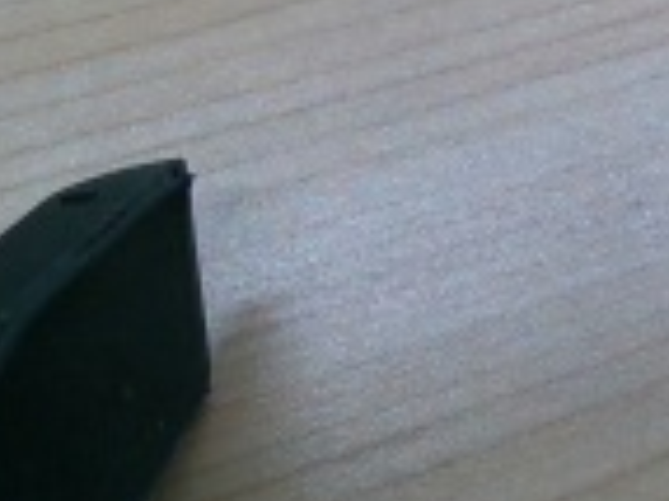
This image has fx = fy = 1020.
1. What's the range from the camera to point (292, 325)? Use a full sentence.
The distance between the lens and point (292, 325) is 10.9 cm.
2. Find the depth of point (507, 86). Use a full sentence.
The distance from the camera to point (507, 86) is 11.5 cm.
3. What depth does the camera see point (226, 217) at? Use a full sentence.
Point (226, 217) sits 11.5 cm from the camera.
